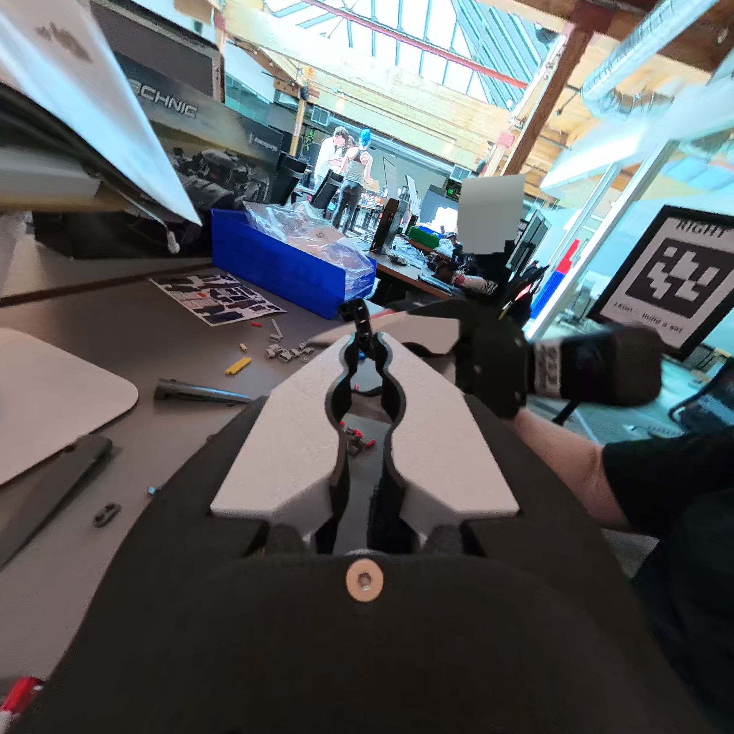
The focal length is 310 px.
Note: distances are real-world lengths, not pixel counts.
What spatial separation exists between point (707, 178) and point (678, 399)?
217.0 cm

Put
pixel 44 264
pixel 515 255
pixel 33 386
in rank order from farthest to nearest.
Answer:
pixel 515 255
pixel 44 264
pixel 33 386

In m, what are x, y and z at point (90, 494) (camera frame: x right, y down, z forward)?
(-0.185, 0.085, 0.207)

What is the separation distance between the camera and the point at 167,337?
37.4cm

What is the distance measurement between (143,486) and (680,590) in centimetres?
41.0

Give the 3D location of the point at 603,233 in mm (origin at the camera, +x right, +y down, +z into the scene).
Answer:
(2715, -1530, 3536)

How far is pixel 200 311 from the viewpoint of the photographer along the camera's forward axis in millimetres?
451

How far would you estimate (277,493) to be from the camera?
0.218 feet

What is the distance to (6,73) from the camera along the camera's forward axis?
5.38 inches

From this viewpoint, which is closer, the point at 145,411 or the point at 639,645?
the point at 639,645

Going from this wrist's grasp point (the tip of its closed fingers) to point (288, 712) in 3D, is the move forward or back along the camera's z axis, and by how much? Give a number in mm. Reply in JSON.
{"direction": "back", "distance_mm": 114}

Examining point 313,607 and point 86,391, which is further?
point 86,391

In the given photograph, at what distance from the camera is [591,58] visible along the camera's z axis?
3478mm

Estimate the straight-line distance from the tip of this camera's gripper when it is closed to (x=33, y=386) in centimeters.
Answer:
29.3

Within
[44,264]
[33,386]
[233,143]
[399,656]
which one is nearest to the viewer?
[399,656]

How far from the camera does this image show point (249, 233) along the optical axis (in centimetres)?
55.5

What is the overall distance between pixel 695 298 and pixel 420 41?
6081mm

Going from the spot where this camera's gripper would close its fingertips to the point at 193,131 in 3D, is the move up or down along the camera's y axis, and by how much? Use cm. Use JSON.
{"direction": "up", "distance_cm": 36.3}

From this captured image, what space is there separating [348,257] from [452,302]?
511mm

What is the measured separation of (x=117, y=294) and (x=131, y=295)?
0.015m

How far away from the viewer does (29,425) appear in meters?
0.226

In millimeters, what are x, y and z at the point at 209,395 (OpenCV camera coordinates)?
(-157, 28, 306)

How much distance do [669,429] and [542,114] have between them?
3.379 m

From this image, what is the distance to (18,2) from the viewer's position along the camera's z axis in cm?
20.3

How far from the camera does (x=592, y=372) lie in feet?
0.552

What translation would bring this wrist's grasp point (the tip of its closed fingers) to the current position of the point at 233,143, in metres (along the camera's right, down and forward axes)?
(-0.244, -0.391, 0.409)

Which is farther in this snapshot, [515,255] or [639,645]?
[515,255]
